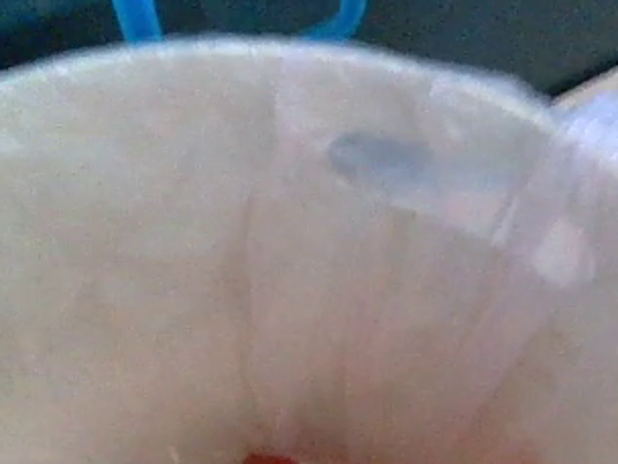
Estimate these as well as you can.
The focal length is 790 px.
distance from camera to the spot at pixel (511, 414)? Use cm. approximately 27.1 centimeters
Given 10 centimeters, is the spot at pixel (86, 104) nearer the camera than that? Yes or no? no
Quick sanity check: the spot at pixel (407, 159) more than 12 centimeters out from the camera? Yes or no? yes
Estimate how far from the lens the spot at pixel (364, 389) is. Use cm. approximately 32.8 centimeters
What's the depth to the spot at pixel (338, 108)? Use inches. approximately 8.8 inches
